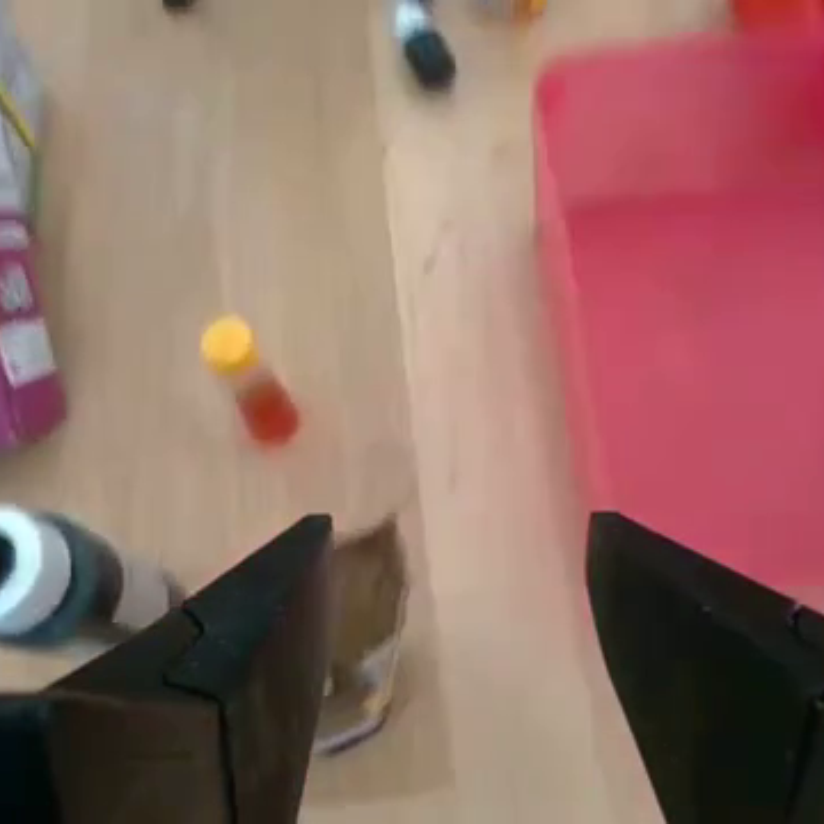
Q1. Sliding a ruler held flat across the picture from its bottom edge upward, which of the tiny yellow-capped bottle at pixel [250, 392] or the dark bottle at pixel [17, 571] does the ruler reach first?
A1. The dark bottle

Q2. Would the dark bottle at pixel [17, 571] mostly fit inside a crop of the image's right half?
A2. No

Q3. If you set aside whichever of the dark bottle at pixel [17, 571] and the tiny yellow-capped bottle at pixel [250, 392] is farther from the camera, is the dark bottle at pixel [17, 571] what remains?
A3. Yes

Q4. Which side of the dark bottle at pixel [17, 571] would I tap, left or right as seen in the image, to move it closer to the tiny yellow-capped bottle at pixel [250, 392]?
A4. Left

Q5. If something struck the tiny yellow-capped bottle at pixel [250, 392] on its right as seen in the photo, would the tiny yellow-capped bottle at pixel [250, 392] move toward the middle or the edge of the frame?
A5. The edge

Q6. If the camera's near clipping plane were pushed steadily outward, which of the tiny yellow-capped bottle at pixel [250, 392] or the dark bottle at pixel [17, 571] would get clipped first?
A6. The dark bottle

